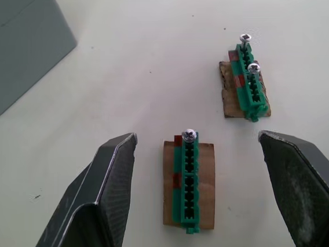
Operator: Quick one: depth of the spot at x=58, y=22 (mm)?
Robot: It's about 137 millimeters away.
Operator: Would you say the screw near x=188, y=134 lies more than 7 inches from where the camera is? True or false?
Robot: False.
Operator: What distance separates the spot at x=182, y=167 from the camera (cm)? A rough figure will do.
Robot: Estimated at 11 centimeters.
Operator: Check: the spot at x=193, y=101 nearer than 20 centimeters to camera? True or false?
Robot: True.
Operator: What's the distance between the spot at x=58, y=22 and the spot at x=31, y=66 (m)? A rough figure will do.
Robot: roughly 0.03 meters
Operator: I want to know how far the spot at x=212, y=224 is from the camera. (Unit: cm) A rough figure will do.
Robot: It's 11 centimeters away.
